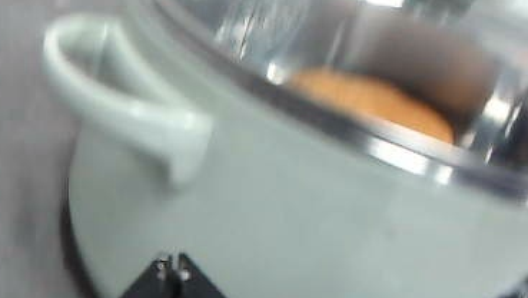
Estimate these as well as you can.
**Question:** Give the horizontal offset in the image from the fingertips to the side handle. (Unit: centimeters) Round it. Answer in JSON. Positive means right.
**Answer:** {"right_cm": -2}

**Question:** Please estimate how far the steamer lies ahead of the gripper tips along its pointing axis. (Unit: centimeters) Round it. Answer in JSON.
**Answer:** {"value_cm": 5}

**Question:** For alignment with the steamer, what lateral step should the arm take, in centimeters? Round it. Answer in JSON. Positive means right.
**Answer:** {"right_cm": 4}

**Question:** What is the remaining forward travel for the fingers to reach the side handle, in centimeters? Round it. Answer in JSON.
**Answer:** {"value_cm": 9}

